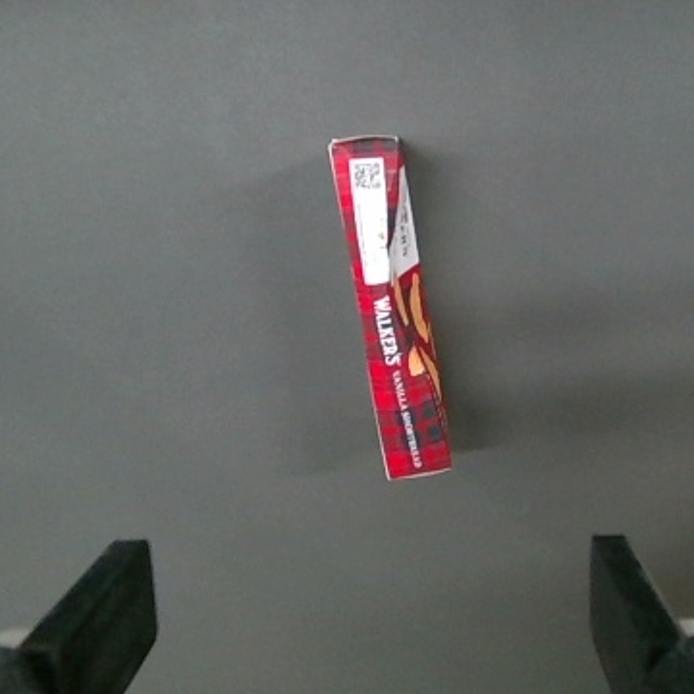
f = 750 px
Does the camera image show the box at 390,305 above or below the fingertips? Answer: Above
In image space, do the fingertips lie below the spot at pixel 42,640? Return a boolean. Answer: False
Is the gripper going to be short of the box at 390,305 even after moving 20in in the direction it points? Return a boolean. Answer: False
